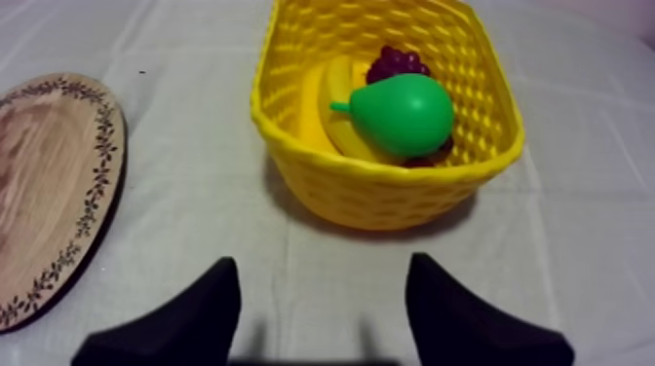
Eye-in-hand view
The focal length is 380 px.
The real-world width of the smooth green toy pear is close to 0.07 m.
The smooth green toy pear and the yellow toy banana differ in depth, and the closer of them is the smooth green toy pear.
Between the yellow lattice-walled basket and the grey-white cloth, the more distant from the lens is the grey-white cloth.
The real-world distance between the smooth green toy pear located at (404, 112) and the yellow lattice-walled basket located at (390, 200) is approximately 0.07 m.
